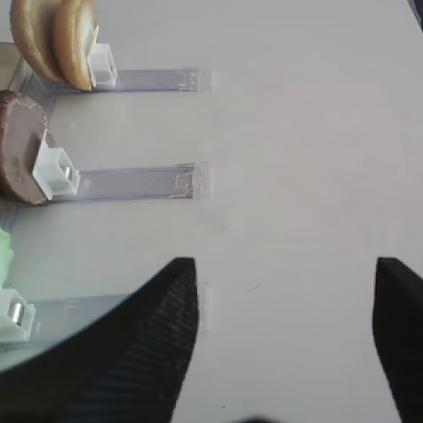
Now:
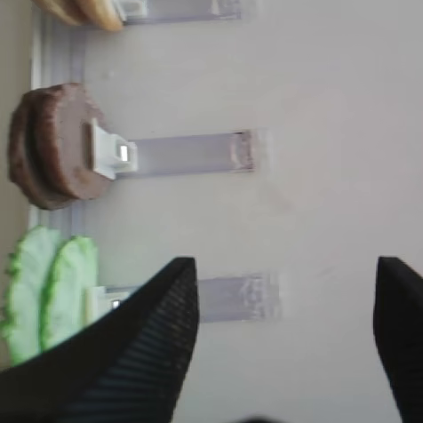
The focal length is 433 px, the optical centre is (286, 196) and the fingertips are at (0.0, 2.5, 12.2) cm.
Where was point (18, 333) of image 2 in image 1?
out of view
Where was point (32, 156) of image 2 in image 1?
out of view
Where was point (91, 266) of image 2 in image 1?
[1, 264]
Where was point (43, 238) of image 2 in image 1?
out of view
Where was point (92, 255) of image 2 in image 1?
[5, 255]
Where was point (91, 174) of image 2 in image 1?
[29, 177]
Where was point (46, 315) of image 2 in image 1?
out of view
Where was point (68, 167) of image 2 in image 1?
[9, 152]
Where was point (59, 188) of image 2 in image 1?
out of view
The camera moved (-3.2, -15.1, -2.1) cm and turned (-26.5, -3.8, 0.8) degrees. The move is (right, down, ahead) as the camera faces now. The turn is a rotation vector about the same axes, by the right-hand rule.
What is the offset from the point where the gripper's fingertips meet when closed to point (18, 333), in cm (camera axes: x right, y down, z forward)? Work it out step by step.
In image 1: out of view, so can't triangulate
Estimated depth: about 23.5 cm
Right of the camera = (x - centre x) * depth / focal length = (18 - 286) * 23.5 / 433 = -14.5 cm
Down from the camera = (y - centre y) * depth / focal length = (333 - 196) * 23.5 / 433 = 7.4 cm
From the fingertips = (right, down, depth) - fingertips = (-14.5, 7.4, 23.5) - (0.0, 2.5, 12.2) = (-14.5, 4.9, 11.3) cm
Is that point where the fingertips would close? no
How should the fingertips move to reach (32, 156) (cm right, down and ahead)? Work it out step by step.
In image 1: out of view, so can't triangulate
Estimated depth: about 29.4 cm
Right of the camera = (x - centre x) * depth / focal length = (32 - 286) * 29.4 / 433 = -17.2 cm
Down from the camera = (y - centre y) * depth / focal length = (156 - 196) * 29.4 / 433 = -2.7 cm
From the fingertips = (right, down, depth) - fingertips = (-17.2, -2.7, 29.4) - (0.0, 2.5, 12.2) = (-17.2, -5.2, 17.2) cm
Is that point where the fingertips would close? no
